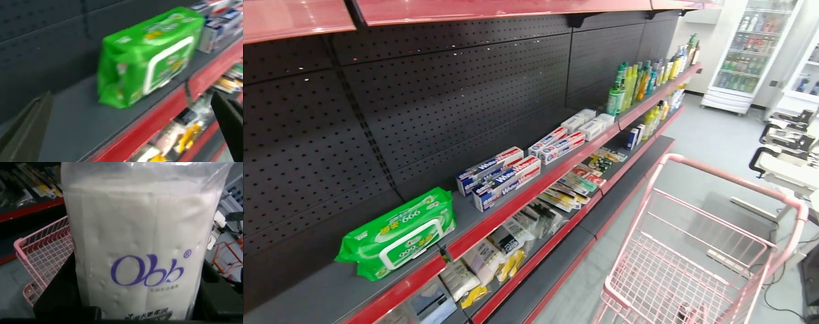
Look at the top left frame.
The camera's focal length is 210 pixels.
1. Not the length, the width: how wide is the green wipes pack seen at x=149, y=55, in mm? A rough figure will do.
107 mm
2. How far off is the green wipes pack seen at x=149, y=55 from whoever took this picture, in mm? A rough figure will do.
283 mm
